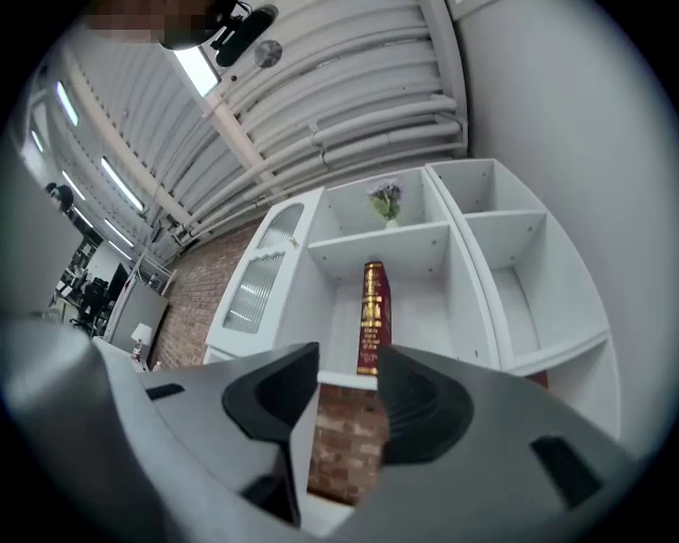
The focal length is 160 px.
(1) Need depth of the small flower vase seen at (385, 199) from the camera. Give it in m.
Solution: 0.503 m
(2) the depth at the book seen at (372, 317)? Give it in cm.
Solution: 34.5 cm
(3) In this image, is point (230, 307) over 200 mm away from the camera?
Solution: Yes
